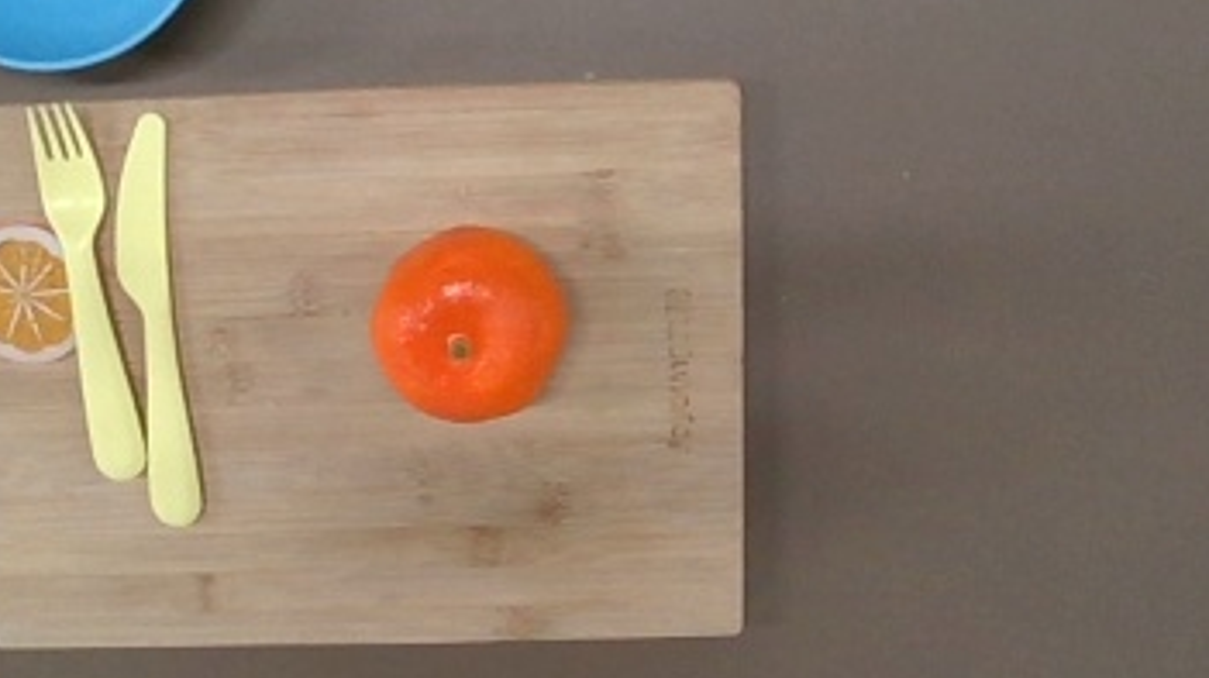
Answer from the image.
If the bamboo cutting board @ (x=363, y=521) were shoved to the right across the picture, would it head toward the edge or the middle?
The middle.

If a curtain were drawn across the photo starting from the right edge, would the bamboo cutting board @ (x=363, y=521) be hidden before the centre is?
No.

